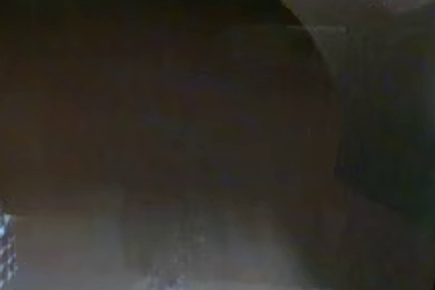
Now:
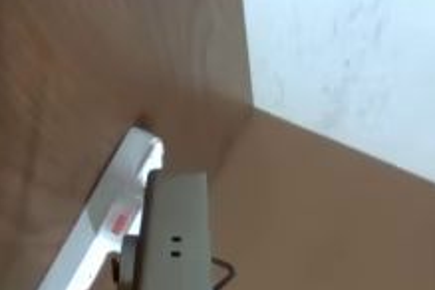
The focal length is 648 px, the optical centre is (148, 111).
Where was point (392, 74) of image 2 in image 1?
out of view
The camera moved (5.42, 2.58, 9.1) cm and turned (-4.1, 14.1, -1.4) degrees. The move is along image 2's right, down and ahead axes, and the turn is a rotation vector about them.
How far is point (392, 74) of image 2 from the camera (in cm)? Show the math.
In image 1: out of view, so can't triangulate
Estimated depth ≈ 71.6 cm
